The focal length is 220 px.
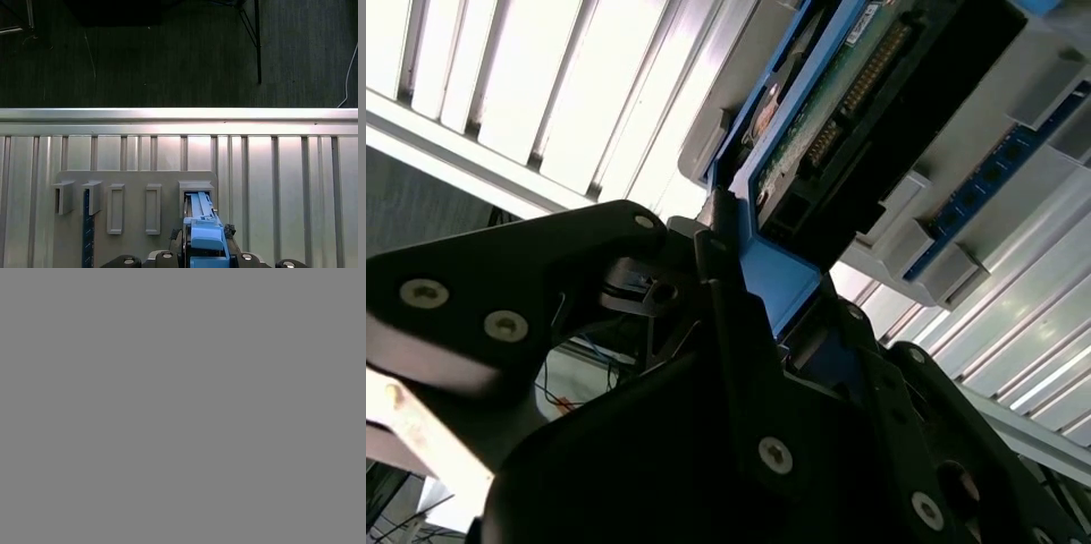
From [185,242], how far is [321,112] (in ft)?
0.870

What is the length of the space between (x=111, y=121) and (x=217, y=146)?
0.145 m

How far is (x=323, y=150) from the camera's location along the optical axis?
0.944 feet

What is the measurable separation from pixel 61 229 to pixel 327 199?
343mm

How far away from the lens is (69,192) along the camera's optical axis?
0.272 m

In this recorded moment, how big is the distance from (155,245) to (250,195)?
0.137 meters

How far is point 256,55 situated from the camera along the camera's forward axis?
1.122 m

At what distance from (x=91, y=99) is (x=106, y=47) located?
28.0 cm

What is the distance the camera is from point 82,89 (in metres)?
1.115

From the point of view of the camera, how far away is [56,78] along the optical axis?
3.689 feet

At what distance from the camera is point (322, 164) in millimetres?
286

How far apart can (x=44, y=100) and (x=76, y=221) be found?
1.052 meters

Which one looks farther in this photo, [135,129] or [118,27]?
[118,27]

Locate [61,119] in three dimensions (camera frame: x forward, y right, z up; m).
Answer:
(0.294, -0.157, 0.022)

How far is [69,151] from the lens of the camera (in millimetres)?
291

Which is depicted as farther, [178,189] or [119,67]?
[119,67]

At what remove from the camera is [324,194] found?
0.283m

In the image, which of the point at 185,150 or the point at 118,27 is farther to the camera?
the point at 118,27

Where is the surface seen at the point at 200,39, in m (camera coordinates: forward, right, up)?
(1.133, 0.110, 0.497)

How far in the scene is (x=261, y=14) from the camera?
114.8 centimetres

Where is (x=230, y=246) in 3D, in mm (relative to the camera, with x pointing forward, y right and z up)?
(122, 28, -61)
